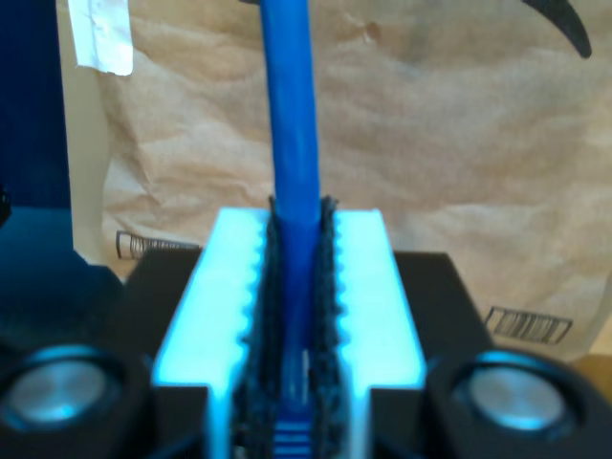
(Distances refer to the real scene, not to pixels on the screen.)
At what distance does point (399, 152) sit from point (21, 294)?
747mm

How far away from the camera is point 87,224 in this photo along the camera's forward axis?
546 millimetres

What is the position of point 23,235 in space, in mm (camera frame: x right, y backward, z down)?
(-483, -980, 14)

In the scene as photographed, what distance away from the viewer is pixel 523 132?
0.471 meters

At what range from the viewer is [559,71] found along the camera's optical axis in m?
0.441

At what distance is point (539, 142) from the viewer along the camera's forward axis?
1.556 ft

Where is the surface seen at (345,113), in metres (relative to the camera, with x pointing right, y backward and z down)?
(0.027, -0.480, -0.094)

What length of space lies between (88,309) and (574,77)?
83.1cm

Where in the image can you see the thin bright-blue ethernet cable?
(289, 143)

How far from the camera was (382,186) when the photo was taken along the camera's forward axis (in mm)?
513

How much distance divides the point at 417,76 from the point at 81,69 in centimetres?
26.9

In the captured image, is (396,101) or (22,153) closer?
(396,101)

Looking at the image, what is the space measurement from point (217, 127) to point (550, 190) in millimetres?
288

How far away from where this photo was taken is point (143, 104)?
1.581 feet

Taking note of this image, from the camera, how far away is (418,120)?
475 mm

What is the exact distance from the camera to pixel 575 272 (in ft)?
1.766
